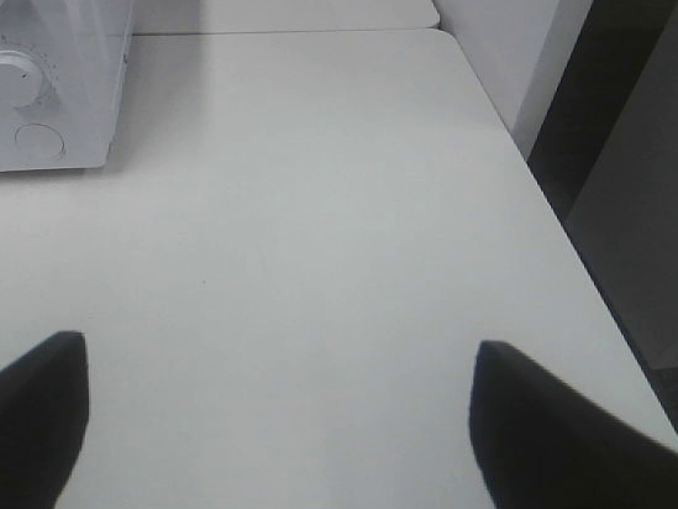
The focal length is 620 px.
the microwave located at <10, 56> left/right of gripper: left
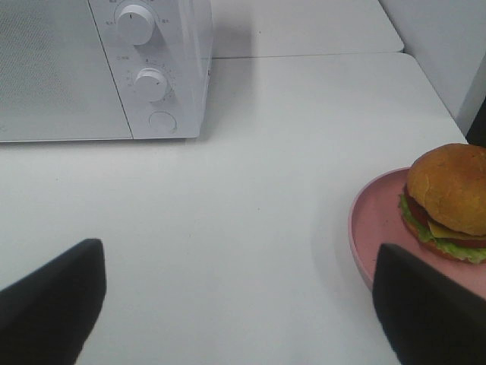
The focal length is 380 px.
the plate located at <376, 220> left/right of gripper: right
